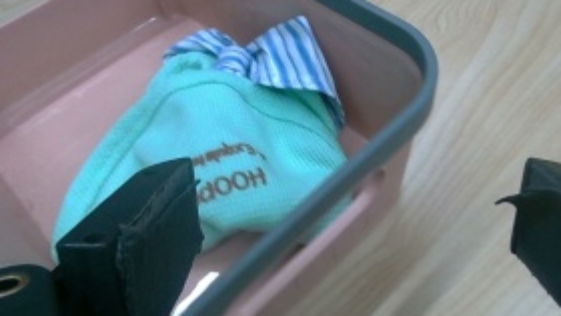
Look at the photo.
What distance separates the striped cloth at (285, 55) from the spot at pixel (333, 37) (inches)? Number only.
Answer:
1.1
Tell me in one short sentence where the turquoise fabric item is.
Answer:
The turquoise fabric item is inside the pink bin.
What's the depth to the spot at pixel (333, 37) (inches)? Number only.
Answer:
9.2
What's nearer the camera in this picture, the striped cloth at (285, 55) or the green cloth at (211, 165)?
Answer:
green cloth
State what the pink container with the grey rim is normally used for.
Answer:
It is normally used for storing and carrying things.
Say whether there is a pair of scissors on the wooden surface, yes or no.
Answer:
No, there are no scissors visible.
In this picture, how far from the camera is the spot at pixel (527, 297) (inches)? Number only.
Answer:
7.7
